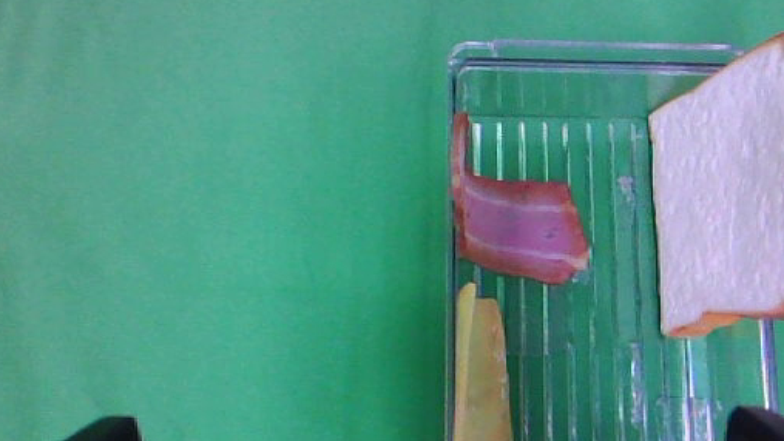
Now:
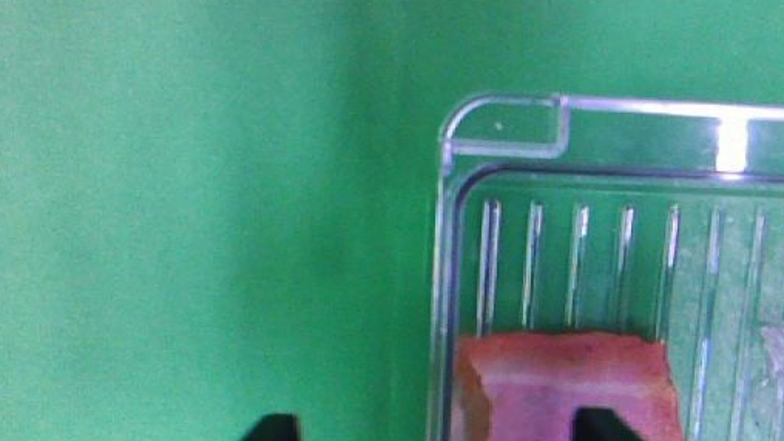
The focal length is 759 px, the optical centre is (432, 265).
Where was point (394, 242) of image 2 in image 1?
[432, 142]
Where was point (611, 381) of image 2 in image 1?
[542, 204]
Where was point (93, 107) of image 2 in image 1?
[298, 85]
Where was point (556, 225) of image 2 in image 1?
[509, 133]
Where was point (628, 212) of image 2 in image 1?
[544, 126]
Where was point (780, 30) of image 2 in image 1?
[606, 45]
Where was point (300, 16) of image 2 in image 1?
[387, 46]
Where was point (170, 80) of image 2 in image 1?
[331, 73]
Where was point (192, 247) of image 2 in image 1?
[338, 144]
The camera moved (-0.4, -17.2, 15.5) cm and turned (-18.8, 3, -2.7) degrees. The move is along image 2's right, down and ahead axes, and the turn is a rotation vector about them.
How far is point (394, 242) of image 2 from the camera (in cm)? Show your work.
Same point in image 1: (432, 142)
Lens distortion: small
Corrected for the turn = (432, 142) rotated by (18.8, -3, 2.7) degrees = (402, -140)
Shift in y = -140 - 242 = -382 px
Pixels from centre = -140 - 265 = -405 px
Depth = (focal length * move down - pixels from centre * move ahead) / shift = (759 * (-17.2) - (-405) * 15.5) / (-382) = (-13054.8 - (-6277.5)) / (-382) = -6777.3 / (-382) = 17.7 cm
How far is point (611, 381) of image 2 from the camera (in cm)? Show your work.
Same point in image 1: (542, 204)
Lens distortion: small
Corrected for the turn = (542, 204) rotated by (18.8, -3, 2.7) degrees = (518, -57)
Shift in y = -57 - 381 = -438 px
Pixels from centre = -57 - 265 = -322 px
Depth = (focal length * move down - pixels from centre * move ahead) / shift = (759 * (-17.2) - (-322) * 15.5) / (-438) = (-13054.8 - (-4991)) / (-438) = -8063.8 / (-438) = 18.4 cm
